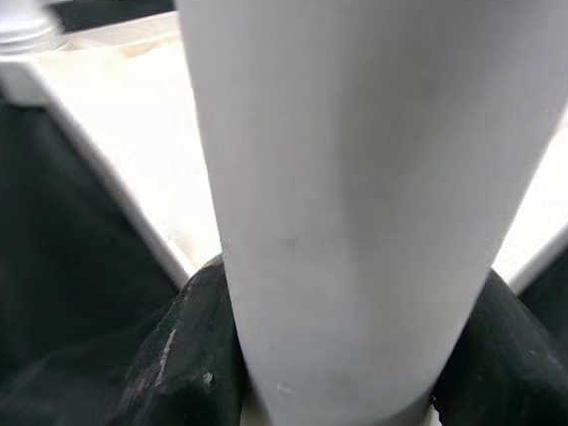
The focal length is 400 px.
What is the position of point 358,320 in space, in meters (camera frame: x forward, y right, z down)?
(0.053, 0.010, 0.014)

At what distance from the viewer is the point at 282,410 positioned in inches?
2.51

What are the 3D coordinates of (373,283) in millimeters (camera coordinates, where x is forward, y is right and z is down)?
(51, 12, 9)

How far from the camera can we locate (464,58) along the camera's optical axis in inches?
1.81

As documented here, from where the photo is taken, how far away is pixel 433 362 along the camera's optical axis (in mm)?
60

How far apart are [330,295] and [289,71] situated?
2.9 cm

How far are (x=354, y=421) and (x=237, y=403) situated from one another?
0.73 inches

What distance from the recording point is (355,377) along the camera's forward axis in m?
0.057

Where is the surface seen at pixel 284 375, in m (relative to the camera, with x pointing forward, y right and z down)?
(0.060, 0.000, 0.025)

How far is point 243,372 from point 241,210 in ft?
0.093

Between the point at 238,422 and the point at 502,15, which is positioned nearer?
the point at 502,15

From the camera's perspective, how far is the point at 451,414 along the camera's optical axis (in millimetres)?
61

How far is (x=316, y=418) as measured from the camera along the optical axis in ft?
0.204

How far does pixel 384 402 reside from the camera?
60 mm

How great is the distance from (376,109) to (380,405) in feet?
0.142

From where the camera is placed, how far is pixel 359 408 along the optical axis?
6.0cm

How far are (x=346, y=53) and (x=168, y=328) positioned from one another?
0.151 feet

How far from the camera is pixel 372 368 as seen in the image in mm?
56
